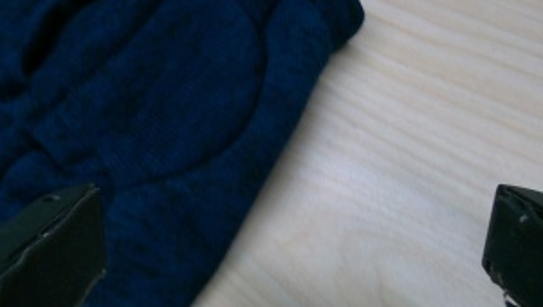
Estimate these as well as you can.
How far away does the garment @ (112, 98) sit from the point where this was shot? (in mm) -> Close to 165 millimetres.
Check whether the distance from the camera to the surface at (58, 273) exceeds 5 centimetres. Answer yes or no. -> Yes.
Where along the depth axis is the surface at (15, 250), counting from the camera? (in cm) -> That's 5.9 centimetres.
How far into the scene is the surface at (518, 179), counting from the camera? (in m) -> It's about 0.150 metres away.
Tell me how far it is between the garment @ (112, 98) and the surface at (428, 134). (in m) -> Close to 0.132 metres.
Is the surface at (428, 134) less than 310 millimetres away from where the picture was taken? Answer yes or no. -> Yes.
